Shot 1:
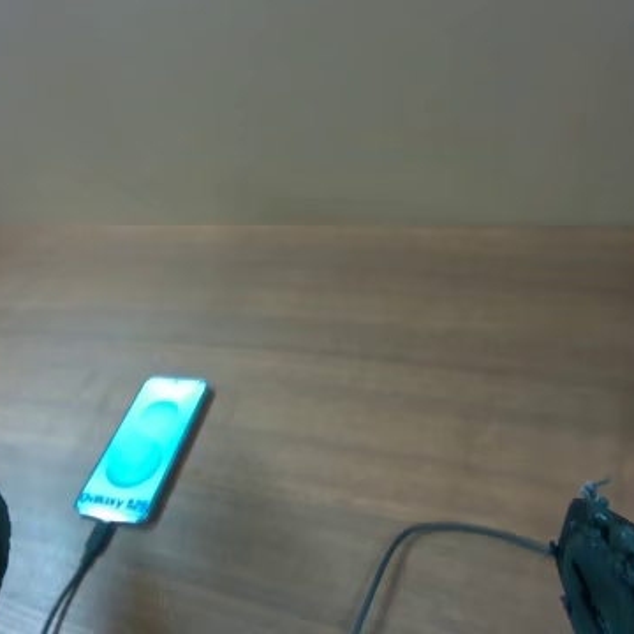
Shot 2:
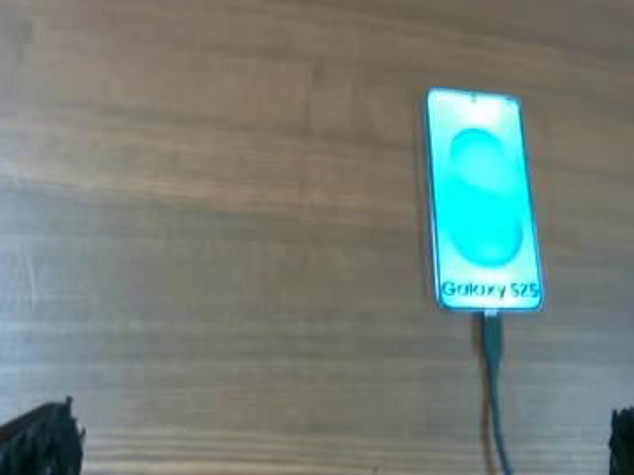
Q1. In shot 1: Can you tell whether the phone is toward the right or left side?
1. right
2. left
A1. 2

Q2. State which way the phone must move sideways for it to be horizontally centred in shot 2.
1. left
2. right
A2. 1

